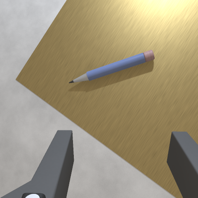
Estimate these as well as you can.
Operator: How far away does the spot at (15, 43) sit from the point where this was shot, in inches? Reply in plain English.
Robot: The spot at (15, 43) sits 13.9 inches from the camera.
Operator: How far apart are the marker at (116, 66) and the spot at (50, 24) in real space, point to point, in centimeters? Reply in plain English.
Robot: The distance from the marker at (116, 66) to the spot at (50, 24) is 15.2 centimeters.
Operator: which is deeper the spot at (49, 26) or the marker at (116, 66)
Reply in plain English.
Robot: Comparing the marker at (116, 66) and the spot at (49, 26), the more distant object is the spot at (49, 26).
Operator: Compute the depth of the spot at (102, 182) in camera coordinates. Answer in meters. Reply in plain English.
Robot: Looking through the camera, the spot at (102, 182) is about 0.278 meters away.
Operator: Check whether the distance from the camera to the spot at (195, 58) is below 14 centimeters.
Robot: no
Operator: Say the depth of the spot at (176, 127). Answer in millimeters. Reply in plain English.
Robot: The range from the camera to the spot at (176, 127) is 264 millimeters.
